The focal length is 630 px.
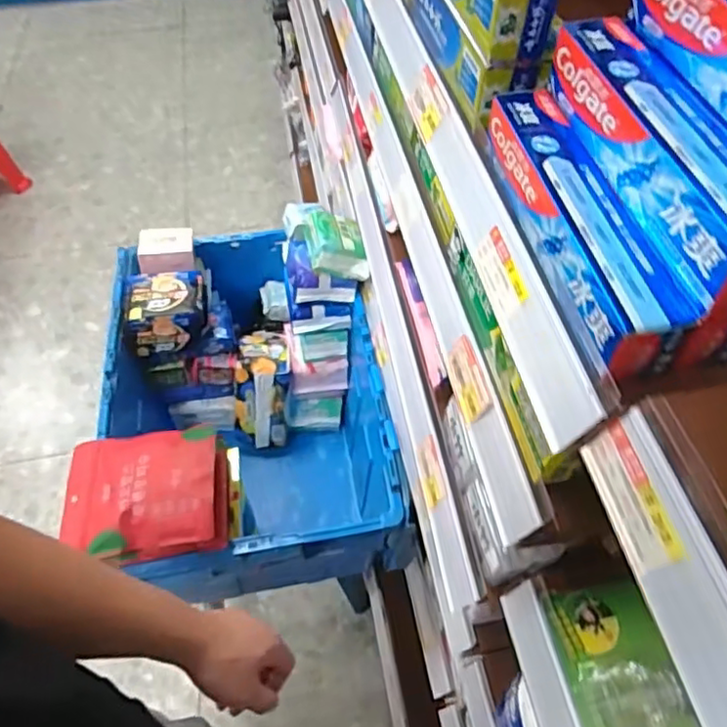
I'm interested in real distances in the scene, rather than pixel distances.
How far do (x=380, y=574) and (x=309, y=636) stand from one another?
0.216m

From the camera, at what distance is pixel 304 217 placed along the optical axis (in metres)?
1.095

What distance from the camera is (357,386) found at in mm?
1198

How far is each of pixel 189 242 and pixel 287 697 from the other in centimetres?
101.8

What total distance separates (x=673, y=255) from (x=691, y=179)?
0.039 metres

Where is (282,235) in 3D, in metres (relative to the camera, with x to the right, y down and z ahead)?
(-0.153, -0.243, 1.182)

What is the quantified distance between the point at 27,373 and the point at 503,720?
1736 mm

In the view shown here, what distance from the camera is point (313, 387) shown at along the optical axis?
3.905ft

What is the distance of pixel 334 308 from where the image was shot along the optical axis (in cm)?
107.7

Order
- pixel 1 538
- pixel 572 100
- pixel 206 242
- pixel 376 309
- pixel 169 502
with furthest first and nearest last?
1. pixel 206 242
2. pixel 376 309
3. pixel 169 502
4. pixel 1 538
5. pixel 572 100

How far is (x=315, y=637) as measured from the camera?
4.951 feet

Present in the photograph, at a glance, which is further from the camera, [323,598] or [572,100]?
[323,598]

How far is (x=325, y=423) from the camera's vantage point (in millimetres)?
1251

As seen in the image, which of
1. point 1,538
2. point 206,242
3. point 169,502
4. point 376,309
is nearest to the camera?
point 1,538

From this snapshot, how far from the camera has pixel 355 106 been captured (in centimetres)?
100.4

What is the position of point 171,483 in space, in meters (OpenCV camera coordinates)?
(-0.245, 0.151, 0.828)

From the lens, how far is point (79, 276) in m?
2.179

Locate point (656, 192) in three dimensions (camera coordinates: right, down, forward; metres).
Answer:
(0.148, -0.087, 0.310)

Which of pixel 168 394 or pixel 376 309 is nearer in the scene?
pixel 376 309

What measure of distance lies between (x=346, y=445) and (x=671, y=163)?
3.250 ft

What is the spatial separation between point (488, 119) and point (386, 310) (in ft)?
1.878

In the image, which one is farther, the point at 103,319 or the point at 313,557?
the point at 103,319

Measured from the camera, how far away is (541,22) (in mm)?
399
